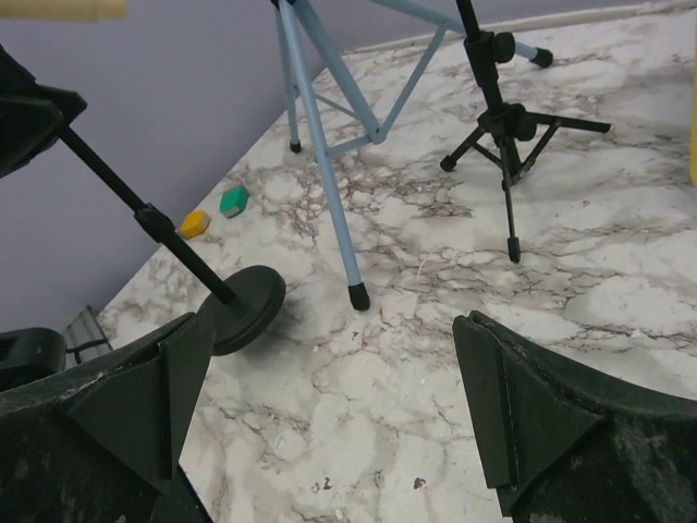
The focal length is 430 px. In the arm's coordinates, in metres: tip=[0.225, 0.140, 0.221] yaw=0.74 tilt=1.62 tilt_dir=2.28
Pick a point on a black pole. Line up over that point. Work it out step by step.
Black pole: pixel (156, 223)
Going straight down, the gripper lands at: (498, 484)
Offset right in the image ≈ -0.192 m
Offset up in the image ≈ 0.182 m
Image right, in the arm's axes = (cos(yaw), sin(yaw)) = (cos(0.74), sin(0.74)) = (0.738, 0.674)
Image up, in the arm's axes = (-sin(yaw), cos(yaw)) = (-0.674, 0.738)
Move = offset right × image right + offset up × image up = -0.192 × (0.738, 0.674) + 0.182 × (-0.674, 0.738) = (-0.264, 0.005) m
Target = tip + move = (0.225, 0.140) + (-0.264, 0.005) = (-0.039, 0.145) m
Length of the move = √((-0.264)² + 0.005²) = 0.264 m
Lined up already (within 0.02 m)? 0.264 ≥ 0.02, so no
